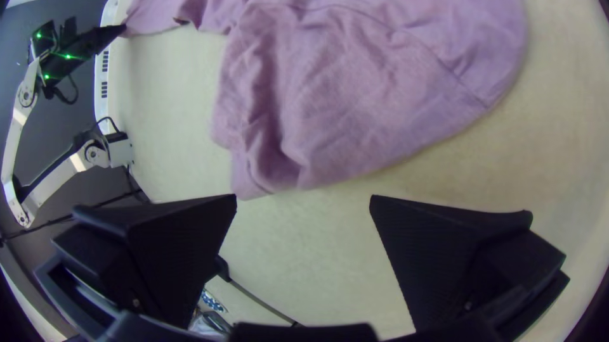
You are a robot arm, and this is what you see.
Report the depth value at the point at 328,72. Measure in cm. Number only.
12.9

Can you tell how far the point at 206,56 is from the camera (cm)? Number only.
18.1

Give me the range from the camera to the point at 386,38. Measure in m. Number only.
0.107

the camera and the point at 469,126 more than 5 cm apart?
yes

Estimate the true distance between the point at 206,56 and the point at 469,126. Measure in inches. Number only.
8.5

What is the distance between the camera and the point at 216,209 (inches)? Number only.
3.2

